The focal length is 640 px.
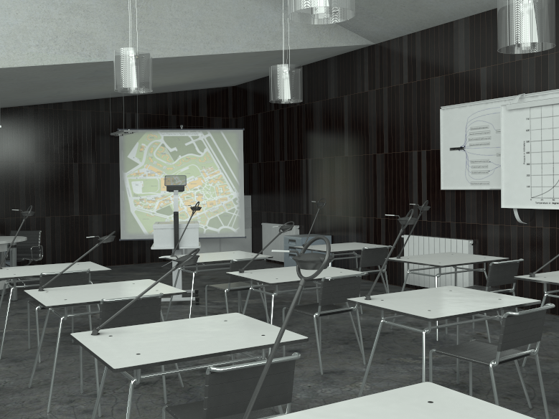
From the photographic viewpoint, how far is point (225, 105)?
1194 cm

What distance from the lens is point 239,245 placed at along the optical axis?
1148cm

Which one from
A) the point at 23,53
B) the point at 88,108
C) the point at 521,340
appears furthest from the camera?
the point at 88,108

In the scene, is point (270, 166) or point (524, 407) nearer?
point (524, 407)

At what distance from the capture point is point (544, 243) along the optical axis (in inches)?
258

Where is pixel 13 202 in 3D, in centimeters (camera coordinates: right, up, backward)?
(-420, 11, -995)

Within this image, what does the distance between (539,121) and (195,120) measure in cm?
676

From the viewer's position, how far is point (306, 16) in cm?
356

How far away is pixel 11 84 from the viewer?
24.1 ft

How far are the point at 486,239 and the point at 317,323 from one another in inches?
90.2

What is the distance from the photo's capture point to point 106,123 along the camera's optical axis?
10.7m

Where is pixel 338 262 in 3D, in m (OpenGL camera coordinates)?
(0.87, -0.78, -9.48)

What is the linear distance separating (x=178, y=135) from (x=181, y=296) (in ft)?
12.4

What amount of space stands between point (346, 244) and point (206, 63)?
2.92 meters

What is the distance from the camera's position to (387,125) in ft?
27.8

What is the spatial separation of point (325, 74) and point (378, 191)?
2145mm

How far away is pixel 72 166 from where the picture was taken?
10.4 metres

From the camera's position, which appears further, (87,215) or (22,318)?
(87,215)

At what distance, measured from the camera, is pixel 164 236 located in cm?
712

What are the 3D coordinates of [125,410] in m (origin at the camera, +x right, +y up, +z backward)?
(-0.93, -1.22, -3.86)

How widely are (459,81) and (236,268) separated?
3643 millimetres

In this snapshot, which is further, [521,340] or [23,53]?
[23,53]

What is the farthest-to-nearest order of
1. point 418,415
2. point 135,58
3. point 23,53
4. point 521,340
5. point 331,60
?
point 331,60 → point 23,53 → point 135,58 → point 521,340 → point 418,415
